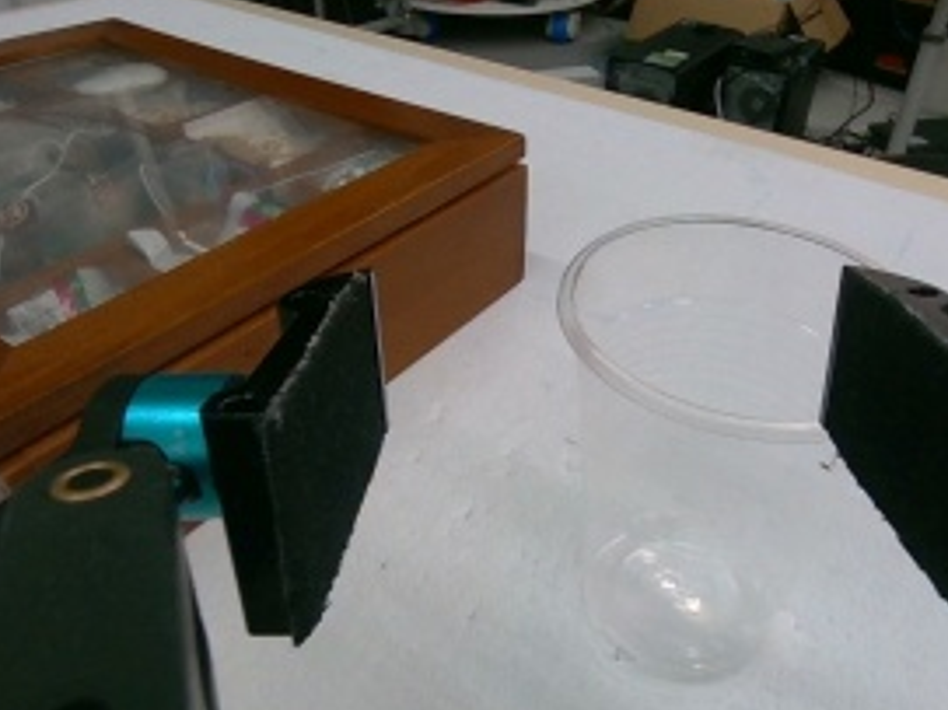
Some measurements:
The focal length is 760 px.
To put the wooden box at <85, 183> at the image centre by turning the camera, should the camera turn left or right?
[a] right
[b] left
[b] left
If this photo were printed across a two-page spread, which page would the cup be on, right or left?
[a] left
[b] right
[b] right
